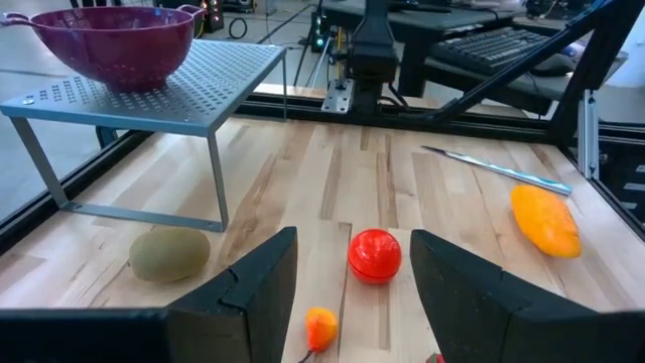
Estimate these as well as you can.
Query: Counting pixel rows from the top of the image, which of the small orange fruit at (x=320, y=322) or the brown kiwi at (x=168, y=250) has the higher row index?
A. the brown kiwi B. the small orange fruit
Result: B
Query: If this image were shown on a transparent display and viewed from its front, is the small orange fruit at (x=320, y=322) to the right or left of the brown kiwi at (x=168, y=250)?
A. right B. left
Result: A
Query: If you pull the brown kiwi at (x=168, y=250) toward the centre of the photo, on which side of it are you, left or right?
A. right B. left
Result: A
